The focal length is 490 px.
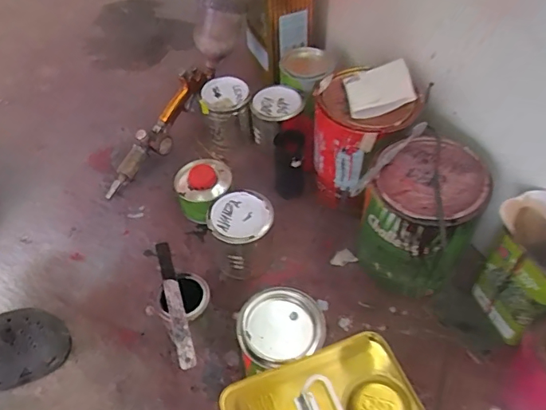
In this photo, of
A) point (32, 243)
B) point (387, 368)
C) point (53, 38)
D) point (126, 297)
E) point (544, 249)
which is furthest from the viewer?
point (53, 38)

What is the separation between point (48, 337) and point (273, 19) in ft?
2.41

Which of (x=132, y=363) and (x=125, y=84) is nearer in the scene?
(x=132, y=363)

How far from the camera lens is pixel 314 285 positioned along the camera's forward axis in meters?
0.81

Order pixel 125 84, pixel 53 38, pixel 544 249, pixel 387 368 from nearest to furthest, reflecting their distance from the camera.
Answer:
pixel 387 368 → pixel 544 249 → pixel 125 84 → pixel 53 38

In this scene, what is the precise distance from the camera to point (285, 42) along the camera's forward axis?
1072mm

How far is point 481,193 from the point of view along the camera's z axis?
666mm

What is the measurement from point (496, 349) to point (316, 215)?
36.9 cm

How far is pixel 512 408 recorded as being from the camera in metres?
0.67

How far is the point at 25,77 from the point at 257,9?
649 millimetres

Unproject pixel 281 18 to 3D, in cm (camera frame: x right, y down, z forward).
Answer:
(1.8, -38.4, 101.9)

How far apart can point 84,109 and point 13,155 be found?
0.627ft

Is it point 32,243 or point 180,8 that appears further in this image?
point 180,8

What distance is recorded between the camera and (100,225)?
0.91m

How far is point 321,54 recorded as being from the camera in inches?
40.87

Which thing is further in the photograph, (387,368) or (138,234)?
(138,234)

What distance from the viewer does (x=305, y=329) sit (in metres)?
0.64

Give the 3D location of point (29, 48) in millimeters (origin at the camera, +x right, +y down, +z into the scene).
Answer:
(-670, -430, 1357)

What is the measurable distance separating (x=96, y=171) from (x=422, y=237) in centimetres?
67.1

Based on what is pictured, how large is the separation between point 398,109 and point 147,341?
20.86 inches

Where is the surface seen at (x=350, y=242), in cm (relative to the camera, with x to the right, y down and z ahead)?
(13.5, 6.6, 86.3)

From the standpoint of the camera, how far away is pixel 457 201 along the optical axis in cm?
67.7

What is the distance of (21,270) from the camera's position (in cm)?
83.4
